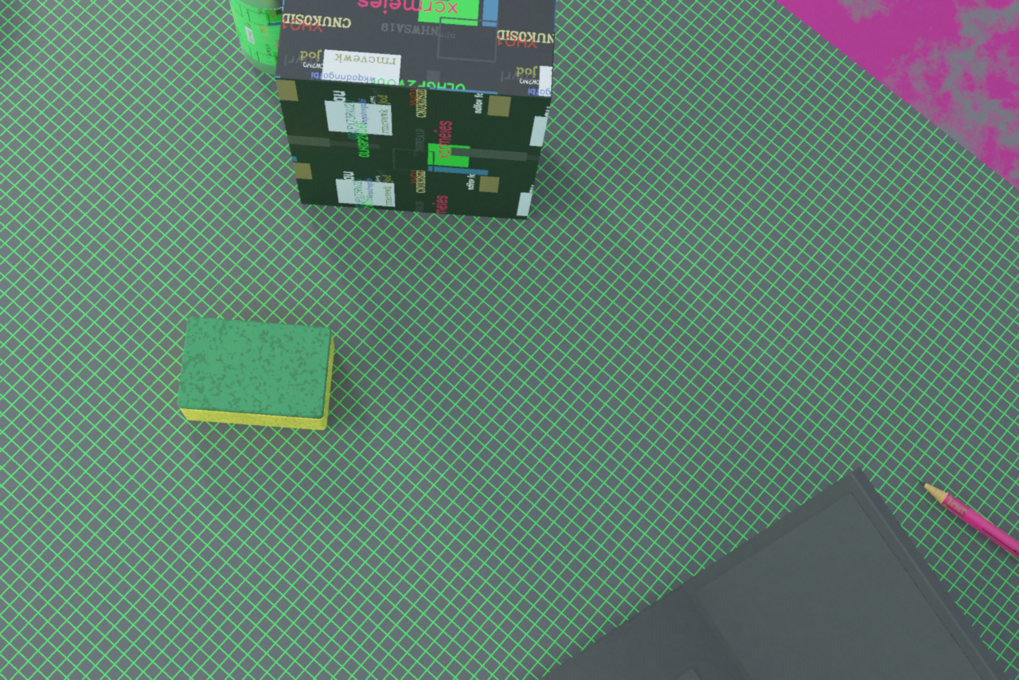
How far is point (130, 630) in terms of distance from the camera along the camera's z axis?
3.142 ft

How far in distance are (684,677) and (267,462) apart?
306 mm

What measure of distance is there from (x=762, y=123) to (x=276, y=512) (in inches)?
17.34

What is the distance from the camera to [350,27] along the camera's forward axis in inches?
33.76

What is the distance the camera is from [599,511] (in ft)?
3.269

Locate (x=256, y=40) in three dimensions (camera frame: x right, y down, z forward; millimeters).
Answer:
(-172, -204, 1019)

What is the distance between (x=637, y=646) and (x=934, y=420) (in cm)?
26.1

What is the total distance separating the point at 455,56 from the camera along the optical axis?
857 mm

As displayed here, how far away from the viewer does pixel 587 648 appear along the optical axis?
3.152 feet

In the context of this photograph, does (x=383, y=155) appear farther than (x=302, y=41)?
Yes

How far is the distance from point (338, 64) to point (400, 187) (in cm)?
16.1

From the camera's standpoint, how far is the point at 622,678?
0.956 m

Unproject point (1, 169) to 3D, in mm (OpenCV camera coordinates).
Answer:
(-352, -118, 1035)

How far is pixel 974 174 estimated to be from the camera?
1.078 m

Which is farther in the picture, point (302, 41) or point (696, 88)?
point (696, 88)

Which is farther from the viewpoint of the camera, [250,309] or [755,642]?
[250,309]

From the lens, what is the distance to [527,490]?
997 millimetres
